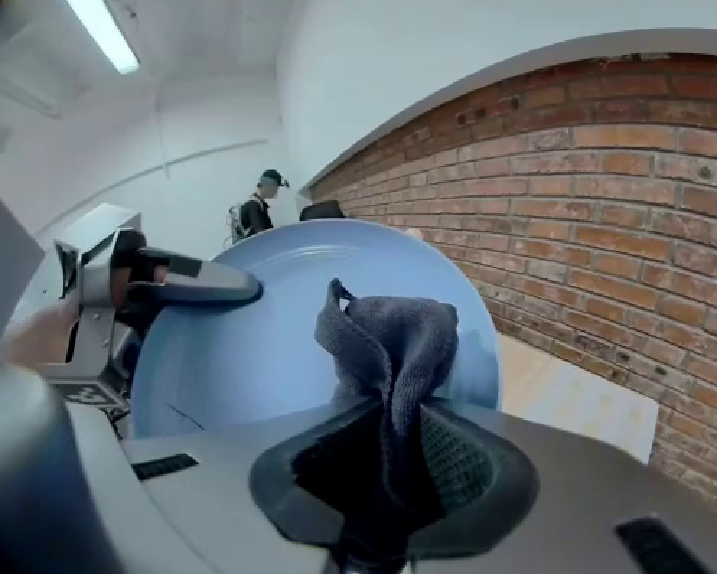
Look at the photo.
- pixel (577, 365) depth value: 44.9cm
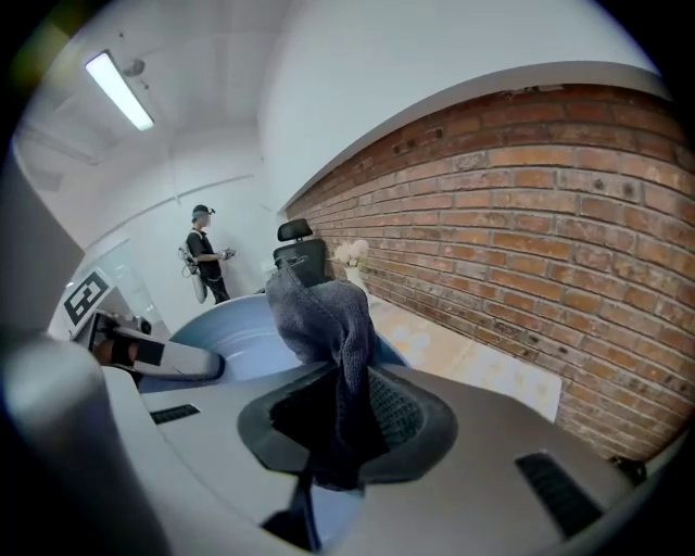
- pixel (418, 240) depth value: 67.3cm
